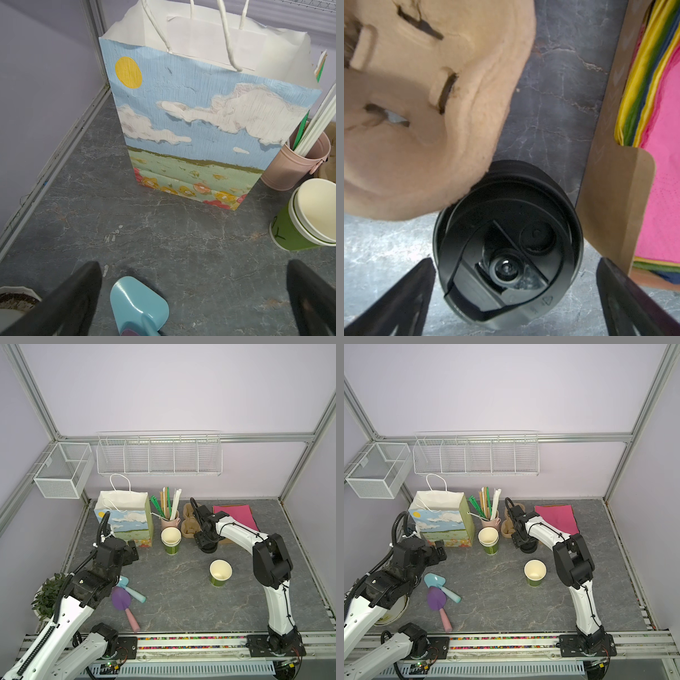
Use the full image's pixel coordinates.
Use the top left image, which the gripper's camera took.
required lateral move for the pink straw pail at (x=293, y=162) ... Right.
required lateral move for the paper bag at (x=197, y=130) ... Right.
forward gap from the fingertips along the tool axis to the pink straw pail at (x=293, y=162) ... 24.7 cm.
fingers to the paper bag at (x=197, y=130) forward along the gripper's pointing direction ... 16.4 cm.
